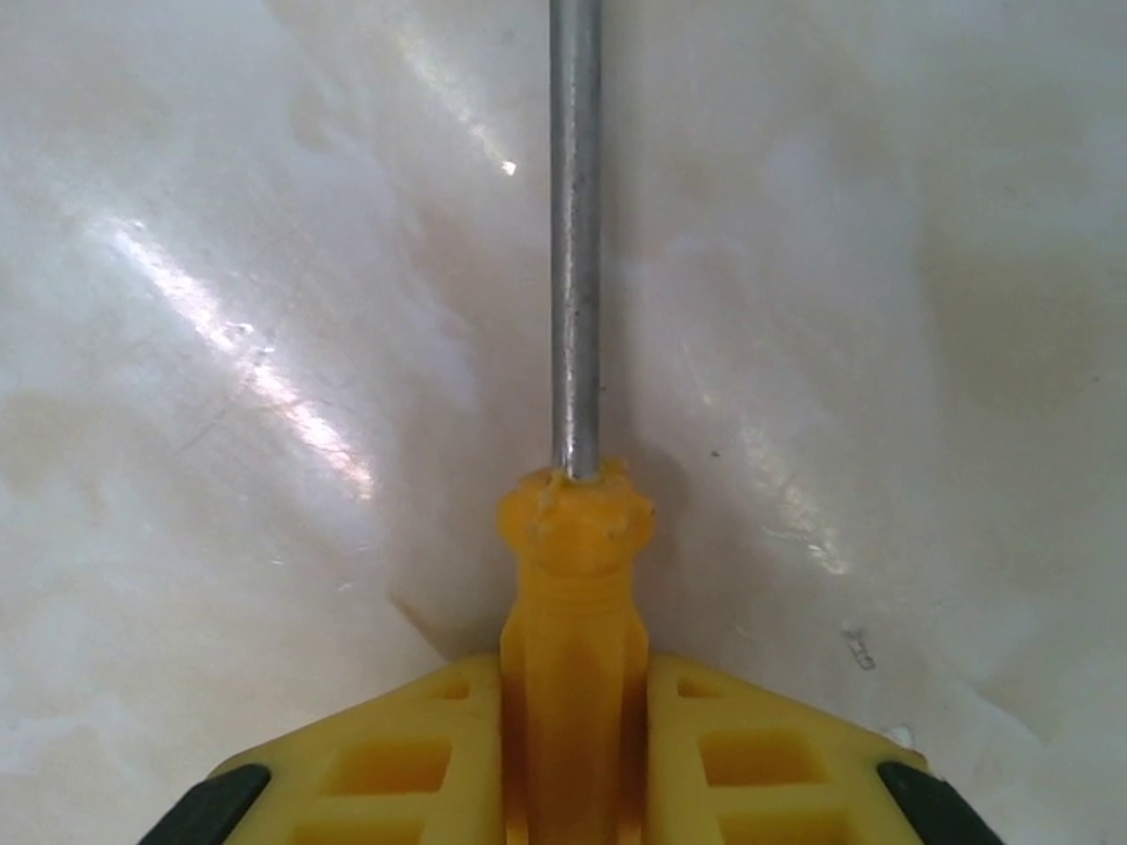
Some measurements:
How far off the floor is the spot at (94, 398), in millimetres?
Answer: 0
